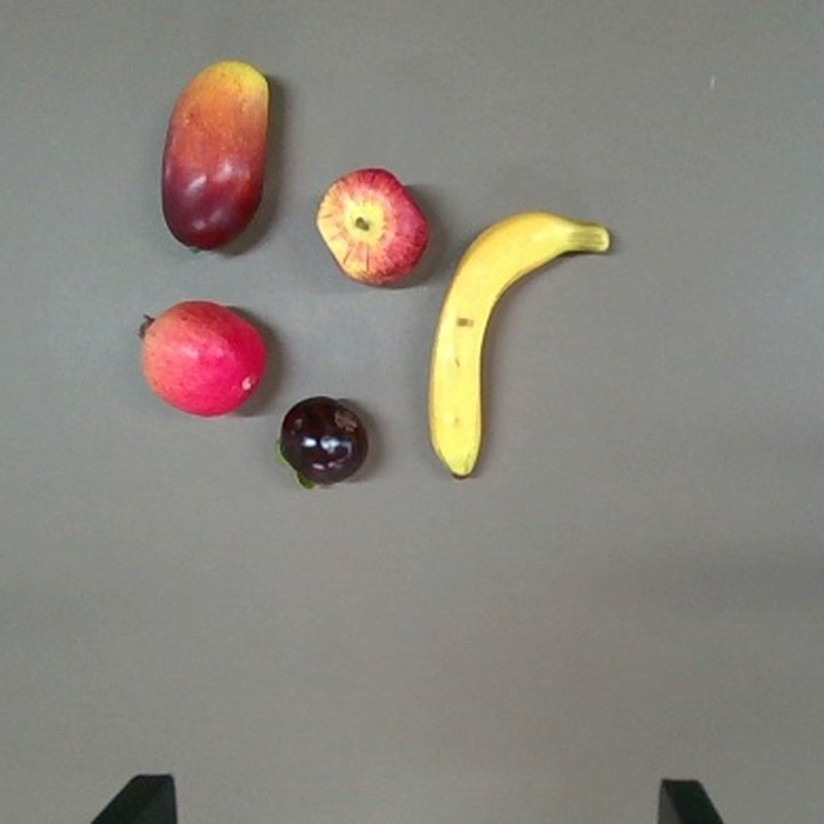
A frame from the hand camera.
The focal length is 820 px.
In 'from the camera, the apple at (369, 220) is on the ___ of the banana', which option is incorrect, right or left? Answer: right
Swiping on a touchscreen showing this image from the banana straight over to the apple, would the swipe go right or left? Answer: left
